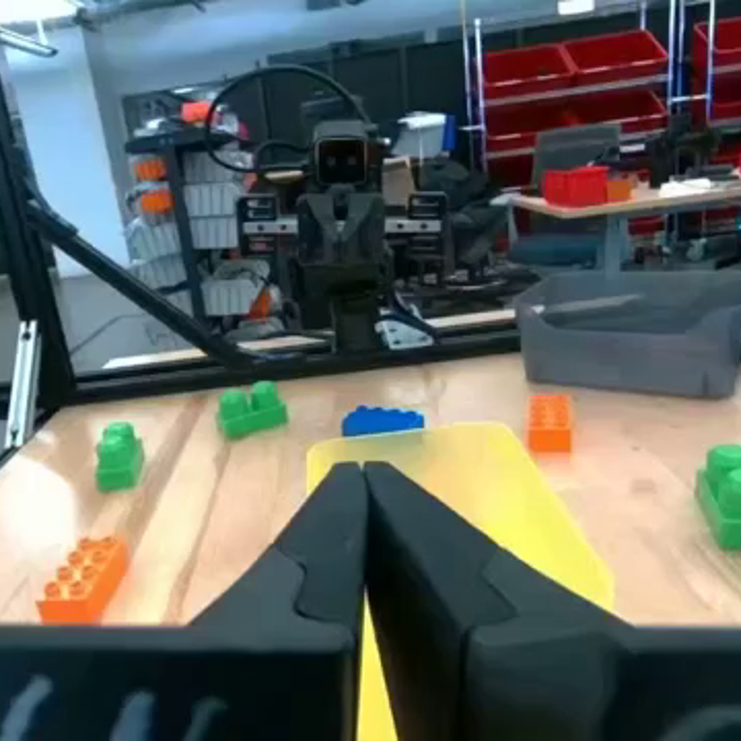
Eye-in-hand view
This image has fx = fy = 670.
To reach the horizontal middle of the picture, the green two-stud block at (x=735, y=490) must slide left.
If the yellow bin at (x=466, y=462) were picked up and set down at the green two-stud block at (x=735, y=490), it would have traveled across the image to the right.
